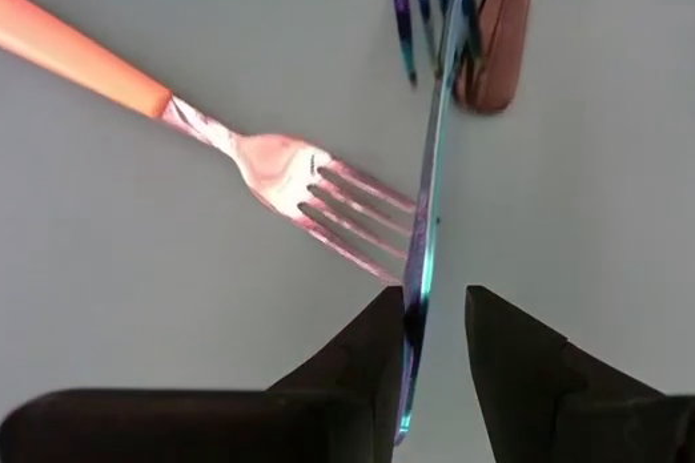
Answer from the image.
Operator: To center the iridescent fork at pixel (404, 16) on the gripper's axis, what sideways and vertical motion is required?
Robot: left 0.7 centimeters / up 7.2 centimeters
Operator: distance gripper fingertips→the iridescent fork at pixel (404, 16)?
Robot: 8.9 centimeters
